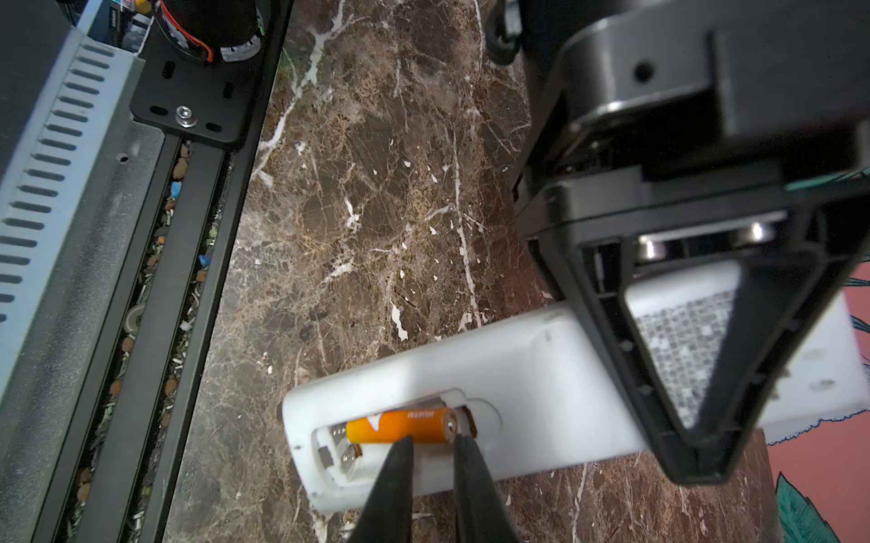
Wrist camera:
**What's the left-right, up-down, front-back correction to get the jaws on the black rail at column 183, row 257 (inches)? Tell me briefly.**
7.0 inches to the left, 0.1 inches up and 5.8 inches forward in the hand's frame.

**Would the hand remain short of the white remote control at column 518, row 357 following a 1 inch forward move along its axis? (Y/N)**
N

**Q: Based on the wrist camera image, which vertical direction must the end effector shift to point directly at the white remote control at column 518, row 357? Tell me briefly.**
Move the hand up.

